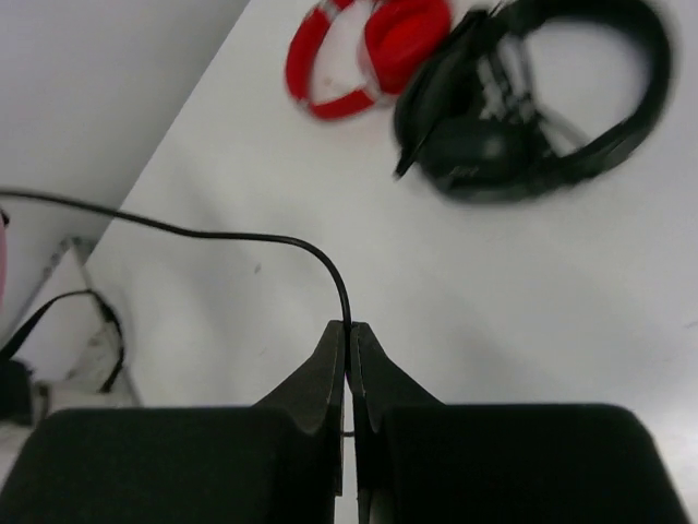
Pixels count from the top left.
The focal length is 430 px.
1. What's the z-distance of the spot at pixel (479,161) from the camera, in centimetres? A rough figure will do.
The spot at pixel (479,161) sits about 28cm away.
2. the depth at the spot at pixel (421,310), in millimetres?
351mm.
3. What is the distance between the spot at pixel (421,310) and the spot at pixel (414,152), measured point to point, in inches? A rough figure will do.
I get 5in.
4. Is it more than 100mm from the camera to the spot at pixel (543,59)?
yes
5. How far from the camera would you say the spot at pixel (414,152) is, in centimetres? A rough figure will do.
I'd estimate 31cm.
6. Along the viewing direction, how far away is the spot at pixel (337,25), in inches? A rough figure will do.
Its depth is about 19in.
